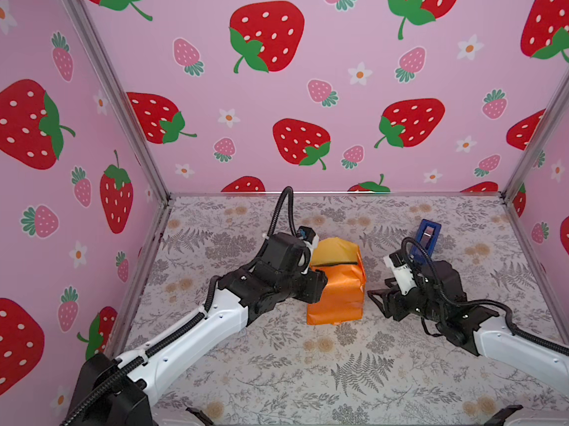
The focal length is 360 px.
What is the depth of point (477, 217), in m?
1.184
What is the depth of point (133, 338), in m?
0.917
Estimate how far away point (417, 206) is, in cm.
121.8
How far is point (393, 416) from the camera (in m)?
0.802
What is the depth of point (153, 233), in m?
1.196
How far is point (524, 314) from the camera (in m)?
0.964
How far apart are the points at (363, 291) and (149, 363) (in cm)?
52.8
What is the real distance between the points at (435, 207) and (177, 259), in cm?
83.9
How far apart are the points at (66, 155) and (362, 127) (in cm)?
76.0
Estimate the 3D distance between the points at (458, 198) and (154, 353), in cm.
107.8
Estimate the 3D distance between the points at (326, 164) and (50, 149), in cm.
73.3
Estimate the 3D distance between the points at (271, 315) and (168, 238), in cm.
43.0
